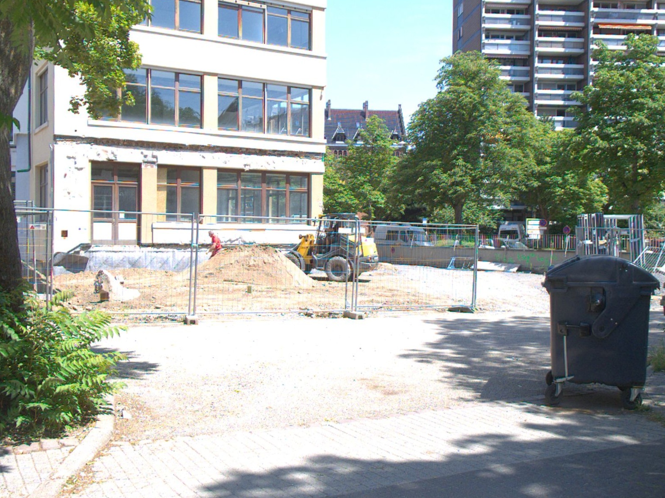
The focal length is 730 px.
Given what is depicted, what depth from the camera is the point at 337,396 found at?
756 centimetres

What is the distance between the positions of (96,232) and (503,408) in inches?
1092

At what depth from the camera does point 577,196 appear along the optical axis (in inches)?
2423

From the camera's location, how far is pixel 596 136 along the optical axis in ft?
117

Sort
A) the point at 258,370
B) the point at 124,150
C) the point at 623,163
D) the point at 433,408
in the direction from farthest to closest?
the point at 623,163, the point at 124,150, the point at 258,370, the point at 433,408

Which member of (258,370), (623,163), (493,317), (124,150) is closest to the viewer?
(258,370)

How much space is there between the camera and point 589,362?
721 cm

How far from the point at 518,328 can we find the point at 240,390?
763 cm

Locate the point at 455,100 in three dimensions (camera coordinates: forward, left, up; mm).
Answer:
(45525, -7675, 8840)

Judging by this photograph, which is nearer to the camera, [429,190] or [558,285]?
[558,285]

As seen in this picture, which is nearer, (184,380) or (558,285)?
(558,285)

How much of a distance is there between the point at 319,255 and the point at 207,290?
723 centimetres

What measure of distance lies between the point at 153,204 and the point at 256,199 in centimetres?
1039

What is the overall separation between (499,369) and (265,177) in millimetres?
27590

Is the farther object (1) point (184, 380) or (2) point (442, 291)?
(2) point (442, 291)

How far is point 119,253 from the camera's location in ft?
105

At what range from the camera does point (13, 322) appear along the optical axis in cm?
576

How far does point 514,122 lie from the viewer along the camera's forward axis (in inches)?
1893

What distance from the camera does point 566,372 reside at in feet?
24.0

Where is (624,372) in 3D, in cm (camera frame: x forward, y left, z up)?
(712, -281, -114)

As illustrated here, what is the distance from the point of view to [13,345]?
5.75m

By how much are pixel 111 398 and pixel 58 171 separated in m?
26.0

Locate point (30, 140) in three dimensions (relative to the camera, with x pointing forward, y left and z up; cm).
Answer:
(3547, 1482, 508)
